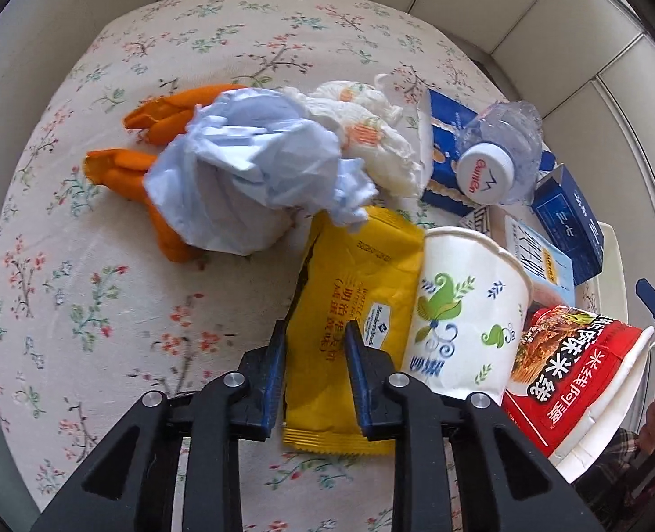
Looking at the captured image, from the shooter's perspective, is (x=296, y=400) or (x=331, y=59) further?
(x=331, y=59)

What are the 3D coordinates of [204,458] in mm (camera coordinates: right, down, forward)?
(-28, 45, 46)

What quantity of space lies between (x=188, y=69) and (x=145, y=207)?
0.365 feet

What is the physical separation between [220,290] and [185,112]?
4.02 inches

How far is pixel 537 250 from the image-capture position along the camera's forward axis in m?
0.143

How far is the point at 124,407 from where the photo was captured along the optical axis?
0.095 m

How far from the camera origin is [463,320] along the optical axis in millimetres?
99

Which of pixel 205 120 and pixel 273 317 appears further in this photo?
pixel 273 317

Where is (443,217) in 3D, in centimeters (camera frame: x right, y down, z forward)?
(7.6, -3.1, 16.5)

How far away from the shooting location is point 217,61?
143 millimetres

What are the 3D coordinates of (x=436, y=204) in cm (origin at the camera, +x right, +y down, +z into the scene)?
(7.2, -4.0, 16.5)

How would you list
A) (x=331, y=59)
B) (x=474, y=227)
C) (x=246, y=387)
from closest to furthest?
(x=246, y=387) → (x=474, y=227) → (x=331, y=59)

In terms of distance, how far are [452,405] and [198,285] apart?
0.391 feet

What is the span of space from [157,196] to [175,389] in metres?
0.090

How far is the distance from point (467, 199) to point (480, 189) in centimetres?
4.4

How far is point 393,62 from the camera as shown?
0.609 ft

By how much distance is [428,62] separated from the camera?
207 mm

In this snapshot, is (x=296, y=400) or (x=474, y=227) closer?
(x=296, y=400)

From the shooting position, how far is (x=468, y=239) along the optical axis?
4.26 inches

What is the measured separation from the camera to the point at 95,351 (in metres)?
0.097

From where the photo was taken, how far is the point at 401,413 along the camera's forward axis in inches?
2.68

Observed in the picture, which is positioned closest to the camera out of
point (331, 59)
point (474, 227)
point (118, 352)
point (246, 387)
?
point (246, 387)

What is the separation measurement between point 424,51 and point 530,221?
0.694 ft
